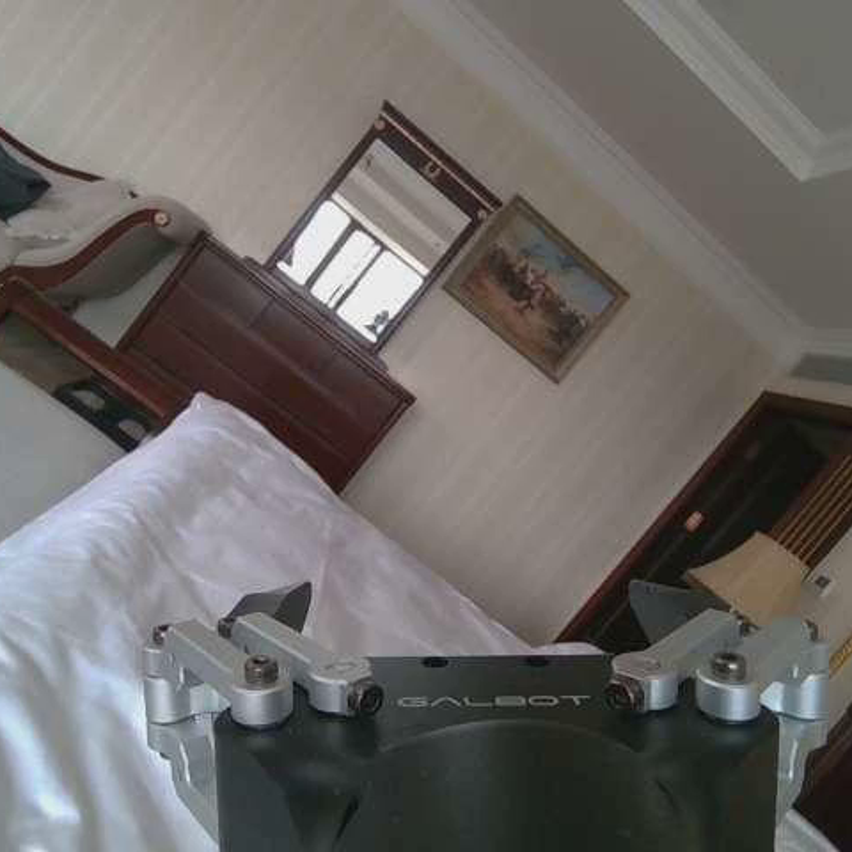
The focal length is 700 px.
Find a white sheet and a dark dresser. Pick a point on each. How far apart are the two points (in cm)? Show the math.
White sheet: pixel (2, 705), depth ≈ 48.2 cm
Dark dresser: pixel (224, 329), depth ≈ 299.5 cm
Gap across the image ≈ 88.1 cm
Depth gap = 299.5 - 48.2 = 251.3 cm
Straight-line distance = sqrt(gap across the image^2 + depth gap^2) = sqrt(88.1^2 + 251.3^2) = 266.3 cm
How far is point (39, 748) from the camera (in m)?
0.48
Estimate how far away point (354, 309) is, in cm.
348.6
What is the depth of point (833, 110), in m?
2.47
